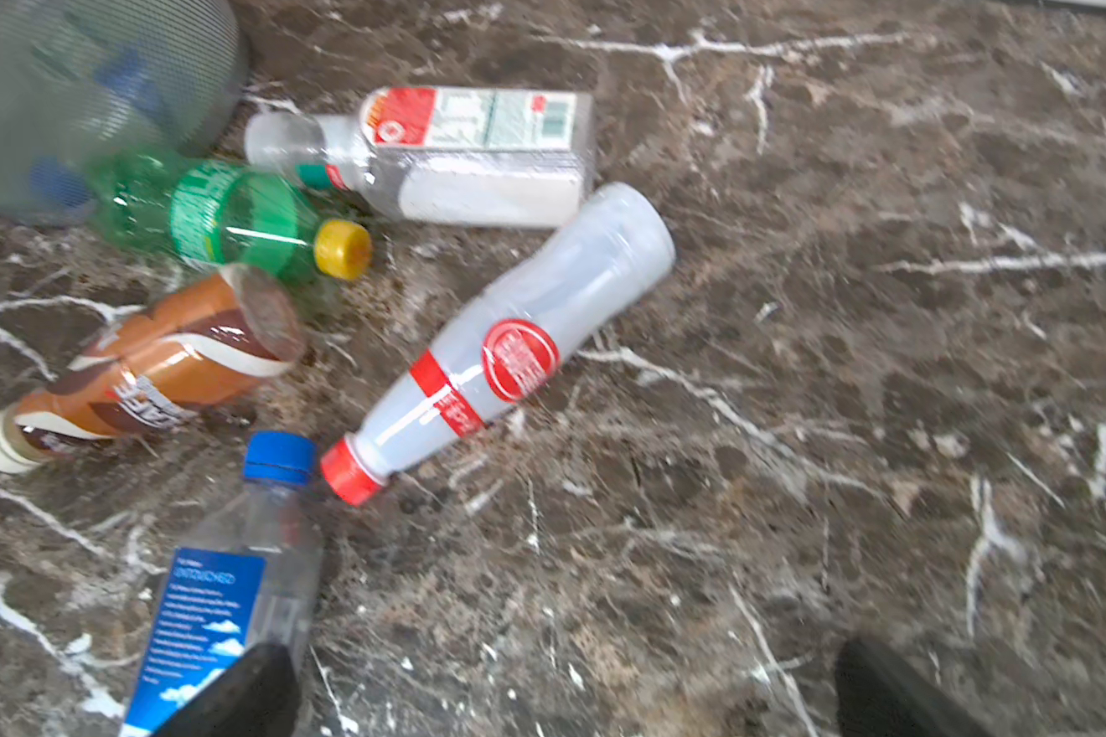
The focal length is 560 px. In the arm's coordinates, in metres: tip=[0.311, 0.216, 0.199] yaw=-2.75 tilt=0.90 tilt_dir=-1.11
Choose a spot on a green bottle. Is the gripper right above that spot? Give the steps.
Green bottle: at (194, 209)
Going straight down, the gripper lands at: (599, 648)
Offset right in the image ≈ -0.208 m
Offset up in the image ≈ 0.194 m
Image right, in the arm's axes = (cos(yaw), sin(yaw)) = (cos(-2.75), sin(-2.75)) = (-0.924, -0.382)
Image up, in the arm's axes = (-sin(yaw), cos(yaw)) = (0.382, -0.924)
Move = offset right * image right + offset up * image up = -0.208 * (-0.924, -0.382) + 0.194 * (0.382, -0.924) = (0.266, -0.100) m
Goal = tip + move = (0.311, 0.216) + (0.266, -0.100) = (0.577, 0.116) m
Distance to move = sqrt(0.266^2 + (-0.100)^2) = 0.284 m
Lined up (within 0.02 m)? 0.284 >= 0.02, so no
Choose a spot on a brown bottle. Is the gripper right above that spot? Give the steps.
Brown bottle: at (217, 338)
Going straight down, the gripper lands at: (599, 648)
Offset right in the image ≈ -0.178 m
Offset up in the image ≈ 0.123 m
Image right, in the arm's axes = (cos(yaw), sin(yaw)) = (cos(-2.75), sin(-2.75)) = (-0.924, -0.382)
Image up, in the arm's axes = (-sin(yaw), cos(yaw)) = (0.382, -0.924)
Move = offset right * image right + offset up * image up = -0.178 * (-0.924, -0.382) + 0.123 * (0.382, -0.924) = (0.211, -0.046) m
Goal = tip + move = (0.311, 0.216) + (0.211, -0.046) = (0.522, 0.170) m
Distance to move = sqrt(0.211^2 + (-0.046)^2) = 0.216 m
Lined up (within 0.02 m)? 0.216 >= 0.02, so no
